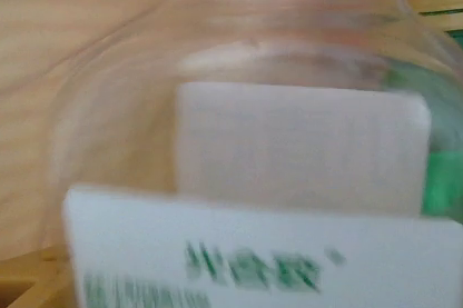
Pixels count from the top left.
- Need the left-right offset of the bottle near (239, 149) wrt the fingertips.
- 0.007 metres to the left.
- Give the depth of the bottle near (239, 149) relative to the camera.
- Approximately 0.061 metres.
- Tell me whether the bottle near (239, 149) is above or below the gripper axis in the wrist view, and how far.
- 0.038 metres up.
